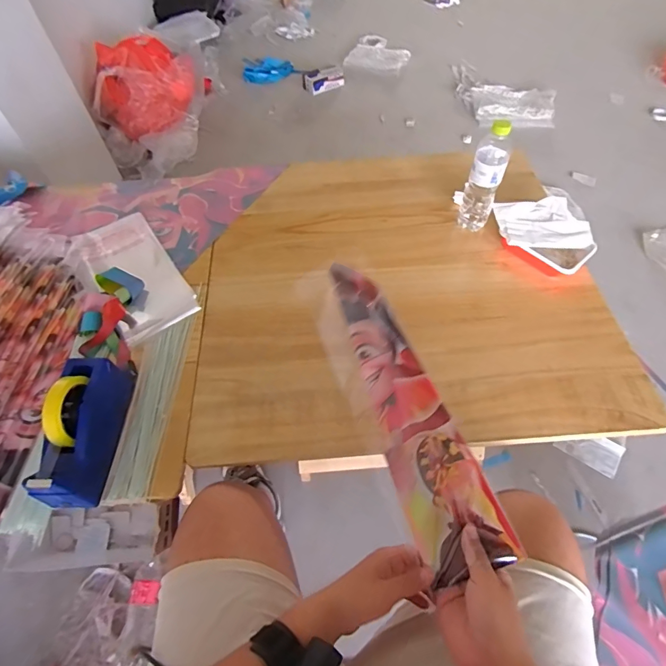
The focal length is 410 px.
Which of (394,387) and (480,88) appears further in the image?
(480,88)

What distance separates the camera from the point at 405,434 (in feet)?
1.733

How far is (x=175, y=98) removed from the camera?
1793 millimetres

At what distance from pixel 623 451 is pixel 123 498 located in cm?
120.5

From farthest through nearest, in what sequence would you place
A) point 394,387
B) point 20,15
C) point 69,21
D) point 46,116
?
1. point 69,21
2. point 46,116
3. point 20,15
4. point 394,387

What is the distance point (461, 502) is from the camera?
1.567ft

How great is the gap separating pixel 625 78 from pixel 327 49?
1.586 m

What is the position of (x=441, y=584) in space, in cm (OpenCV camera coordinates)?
(11.9, 27.7, 45.1)

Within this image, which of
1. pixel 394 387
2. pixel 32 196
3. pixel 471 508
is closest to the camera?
pixel 471 508

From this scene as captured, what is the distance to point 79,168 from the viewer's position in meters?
1.580

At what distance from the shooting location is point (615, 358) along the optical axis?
702mm

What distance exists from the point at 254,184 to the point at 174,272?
331 mm

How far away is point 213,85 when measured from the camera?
2.108 m

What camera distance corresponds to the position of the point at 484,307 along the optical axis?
0.780 m

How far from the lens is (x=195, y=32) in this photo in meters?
2.329

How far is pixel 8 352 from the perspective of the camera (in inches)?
27.67

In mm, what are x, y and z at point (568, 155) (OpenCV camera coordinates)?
(997, -752, 1739)

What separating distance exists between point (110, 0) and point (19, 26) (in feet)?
2.901

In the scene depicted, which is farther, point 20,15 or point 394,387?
point 20,15

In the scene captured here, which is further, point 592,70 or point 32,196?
point 592,70

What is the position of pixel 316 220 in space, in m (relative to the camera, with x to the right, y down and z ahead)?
(-0.036, -0.251, 0.917)

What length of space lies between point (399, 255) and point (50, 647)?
115.3 cm

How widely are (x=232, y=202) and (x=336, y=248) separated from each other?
29.2cm
